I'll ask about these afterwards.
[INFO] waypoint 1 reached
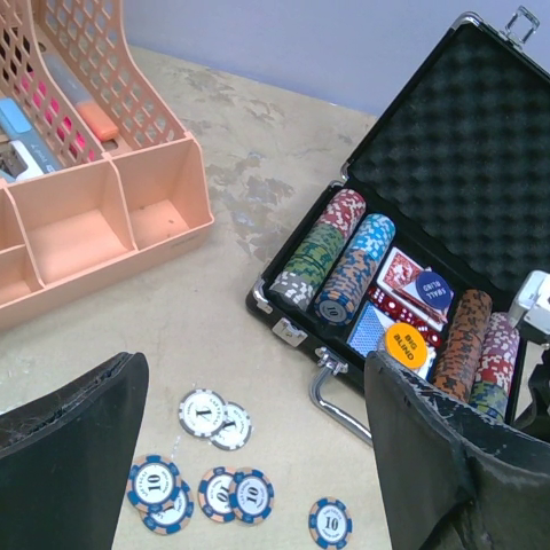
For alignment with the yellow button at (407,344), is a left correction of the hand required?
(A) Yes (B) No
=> (B)
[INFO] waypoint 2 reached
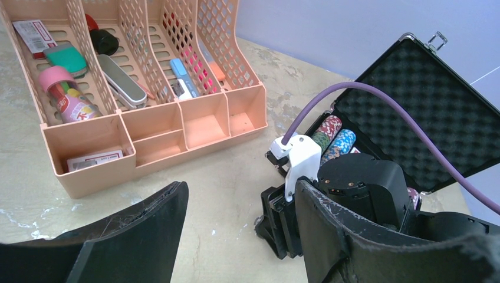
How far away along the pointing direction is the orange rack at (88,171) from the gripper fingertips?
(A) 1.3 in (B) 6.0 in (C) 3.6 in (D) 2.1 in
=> (C)
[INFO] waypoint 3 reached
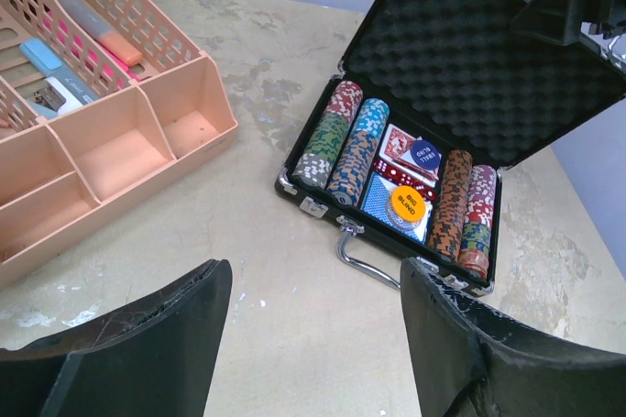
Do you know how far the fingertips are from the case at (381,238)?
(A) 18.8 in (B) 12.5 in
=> (B)
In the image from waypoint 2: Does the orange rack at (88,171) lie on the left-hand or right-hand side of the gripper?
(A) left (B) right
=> (A)
